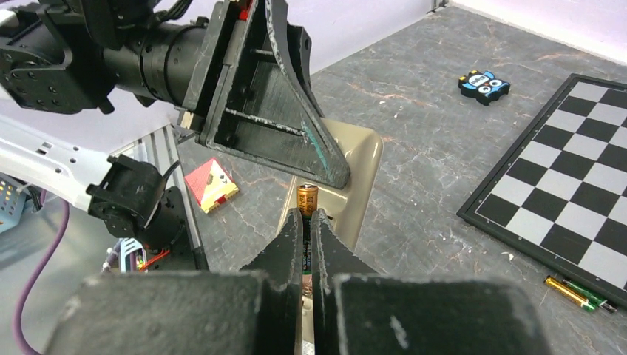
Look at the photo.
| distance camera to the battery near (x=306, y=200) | 5.5in |
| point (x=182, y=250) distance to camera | 18.4in |
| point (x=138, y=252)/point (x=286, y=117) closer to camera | point (x=286, y=117) |
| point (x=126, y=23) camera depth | 8.1in |
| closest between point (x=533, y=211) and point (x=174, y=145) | point (x=533, y=211) |
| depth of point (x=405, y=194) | 17.5in |
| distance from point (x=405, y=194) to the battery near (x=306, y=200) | 13.1in |
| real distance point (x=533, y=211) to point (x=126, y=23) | 16.9in |
